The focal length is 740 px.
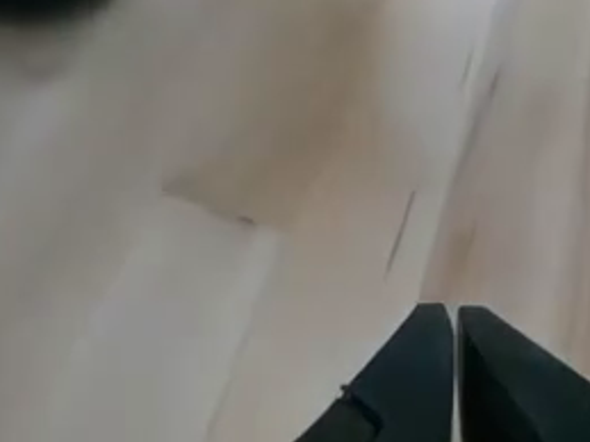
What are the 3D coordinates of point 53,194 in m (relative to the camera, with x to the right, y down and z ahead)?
(-0.079, -0.009, 0.256)

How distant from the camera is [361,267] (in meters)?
0.253

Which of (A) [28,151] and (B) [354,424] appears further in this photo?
(A) [28,151]

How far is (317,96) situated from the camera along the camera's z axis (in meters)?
0.293

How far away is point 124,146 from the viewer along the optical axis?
0.886ft

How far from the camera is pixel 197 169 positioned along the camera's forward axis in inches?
10.55

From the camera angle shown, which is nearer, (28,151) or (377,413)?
(377,413)

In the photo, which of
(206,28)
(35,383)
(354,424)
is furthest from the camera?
(206,28)

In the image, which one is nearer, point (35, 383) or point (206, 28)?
point (35, 383)

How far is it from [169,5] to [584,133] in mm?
181

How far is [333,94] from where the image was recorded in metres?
0.295

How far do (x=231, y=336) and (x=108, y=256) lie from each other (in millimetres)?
48

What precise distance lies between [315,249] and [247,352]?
44mm

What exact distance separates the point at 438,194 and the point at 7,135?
153 mm

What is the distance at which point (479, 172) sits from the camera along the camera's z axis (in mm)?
281

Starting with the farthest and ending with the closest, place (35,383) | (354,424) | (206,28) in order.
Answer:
(206,28), (35,383), (354,424)

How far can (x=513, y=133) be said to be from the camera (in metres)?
0.293

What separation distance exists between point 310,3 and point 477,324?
0.253m

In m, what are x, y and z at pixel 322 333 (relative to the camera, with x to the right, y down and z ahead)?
(0.009, 0.036, 0.238)

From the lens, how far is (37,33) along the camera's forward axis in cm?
29.4

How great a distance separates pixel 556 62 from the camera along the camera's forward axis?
318 mm

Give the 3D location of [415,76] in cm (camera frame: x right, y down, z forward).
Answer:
(5.1, -6.1, 30.6)
